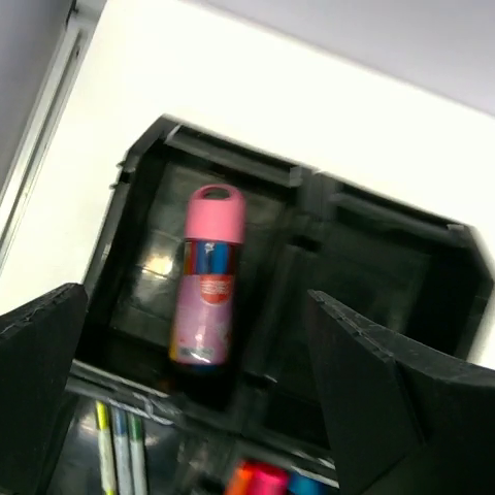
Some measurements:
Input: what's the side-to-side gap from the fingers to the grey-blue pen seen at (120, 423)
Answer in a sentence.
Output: The left/right displacement of the grey-blue pen seen at (120, 423) relative to the tool tip is 6.5 cm left.
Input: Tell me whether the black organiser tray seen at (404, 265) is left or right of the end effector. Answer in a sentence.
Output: In this image, the black organiser tray seen at (404, 265) sits on the gripper's right.
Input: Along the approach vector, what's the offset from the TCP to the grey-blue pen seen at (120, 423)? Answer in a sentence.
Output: In the pointing direction, the distance still to close between the jaws and the grey-blue pen seen at (120, 423) is 1.6 cm.
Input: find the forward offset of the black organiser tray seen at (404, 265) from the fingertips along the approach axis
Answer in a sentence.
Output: The along-axis distance from the fingertips to the black organiser tray seen at (404, 265) works out to 11.8 cm.
